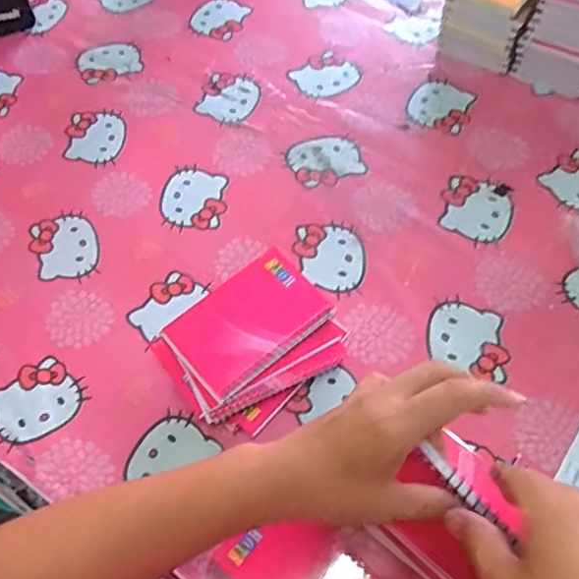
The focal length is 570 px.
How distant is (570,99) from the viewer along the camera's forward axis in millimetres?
714

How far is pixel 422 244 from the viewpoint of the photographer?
1.974 ft

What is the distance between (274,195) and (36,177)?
27.4 cm

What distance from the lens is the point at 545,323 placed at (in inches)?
21.94

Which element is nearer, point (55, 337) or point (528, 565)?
point (528, 565)

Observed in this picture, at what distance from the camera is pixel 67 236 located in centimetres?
60.7

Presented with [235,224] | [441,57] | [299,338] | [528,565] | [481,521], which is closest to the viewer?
[528,565]

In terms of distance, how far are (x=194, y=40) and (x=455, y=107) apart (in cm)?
34.7

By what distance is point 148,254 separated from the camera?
0.590 meters

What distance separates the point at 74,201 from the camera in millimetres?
627

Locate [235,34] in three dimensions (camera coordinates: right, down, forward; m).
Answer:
(-0.073, -0.334, 0.772)

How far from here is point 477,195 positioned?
24.97 inches

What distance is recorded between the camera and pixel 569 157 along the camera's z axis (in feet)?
2.190

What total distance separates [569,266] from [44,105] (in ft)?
2.055

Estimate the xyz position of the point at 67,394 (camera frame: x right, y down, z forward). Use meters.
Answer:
(-0.205, 0.097, 0.508)

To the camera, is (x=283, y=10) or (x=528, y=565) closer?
(x=528, y=565)

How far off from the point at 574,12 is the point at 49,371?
0.651 m

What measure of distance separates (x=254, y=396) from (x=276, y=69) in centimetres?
44.8

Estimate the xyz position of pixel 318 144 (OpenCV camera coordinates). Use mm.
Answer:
(32, -166, 673)

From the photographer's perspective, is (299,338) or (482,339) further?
(482,339)

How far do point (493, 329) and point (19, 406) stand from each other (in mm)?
446

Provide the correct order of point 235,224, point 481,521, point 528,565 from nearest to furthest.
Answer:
point 528,565 → point 481,521 → point 235,224

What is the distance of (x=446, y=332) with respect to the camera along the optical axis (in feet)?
1.797
